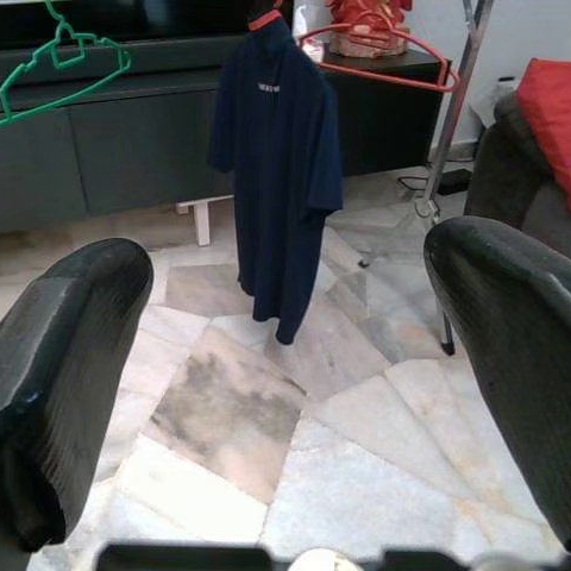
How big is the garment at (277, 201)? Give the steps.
Real size: about 65.5 cm
Opposite edges: (264, 26), (289, 343)
Size in the image = sqrt((289 - 264)^2 + (343 - 26)^2) = 318 px
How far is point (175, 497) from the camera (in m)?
0.914
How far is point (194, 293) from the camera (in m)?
1.398
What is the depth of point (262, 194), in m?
1.001
